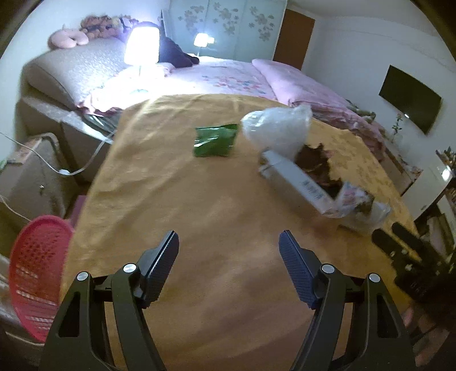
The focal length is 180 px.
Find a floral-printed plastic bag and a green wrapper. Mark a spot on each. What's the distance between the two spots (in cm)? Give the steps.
Floral-printed plastic bag: at (359, 199), depth ≈ 16.5 cm
Green wrapper: at (215, 140), depth ≈ 21.6 cm
Offset in the image plane ≈ 18.5 cm
Depth offset = 21.6 - 16.5 = 5.1 cm
Straight-line distance = √(offset in the image plane² + depth offset²) = √(18.5² + 5.1²) = 19.2 cm
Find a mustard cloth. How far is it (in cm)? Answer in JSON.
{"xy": [182, 199], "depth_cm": 17.2}
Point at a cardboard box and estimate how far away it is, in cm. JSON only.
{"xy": [298, 184], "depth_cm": 17.5}
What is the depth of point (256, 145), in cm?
22.5
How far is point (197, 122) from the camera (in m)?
0.273
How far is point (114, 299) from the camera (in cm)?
4.9
